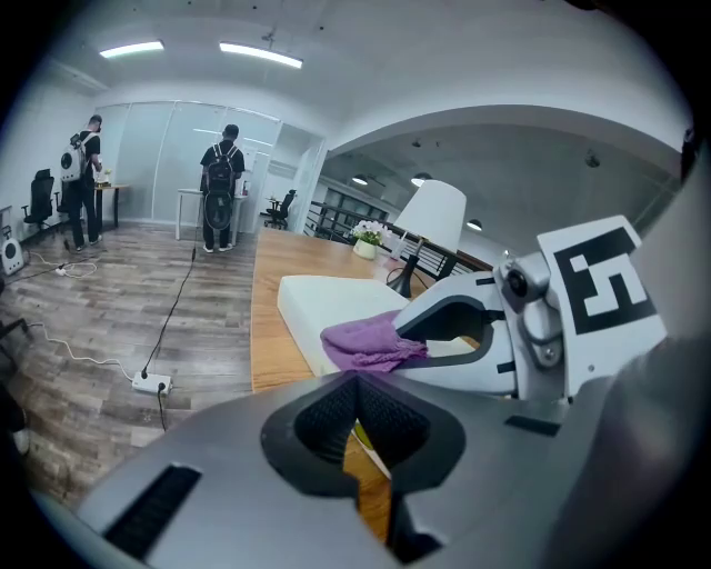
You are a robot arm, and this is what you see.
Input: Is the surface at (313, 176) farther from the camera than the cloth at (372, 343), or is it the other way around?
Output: Of the two, the surface at (313, 176) and the cloth at (372, 343), the farther is the surface at (313, 176).
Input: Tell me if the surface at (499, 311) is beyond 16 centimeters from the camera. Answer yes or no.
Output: No.
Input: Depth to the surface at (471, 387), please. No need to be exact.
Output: The distance from the camera to the surface at (471, 387) is 9 centimeters.
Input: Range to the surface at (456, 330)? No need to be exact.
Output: The image puts the surface at (456, 330) at a depth of 14 centimeters.
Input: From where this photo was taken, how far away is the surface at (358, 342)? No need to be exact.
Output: The z-distance from the camera to the surface at (358, 342) is 12 centimeters.
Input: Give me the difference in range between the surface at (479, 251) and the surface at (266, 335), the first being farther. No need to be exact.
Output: Subtracting the depth of the surface at (266, 335) from that of the surface at (479, 251) gives 414 centimeters.
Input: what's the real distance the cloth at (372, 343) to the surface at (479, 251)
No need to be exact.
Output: Measured point to point, the cloth at (372, 343) and the surface at (479, 251) are 576 centimeters apart.
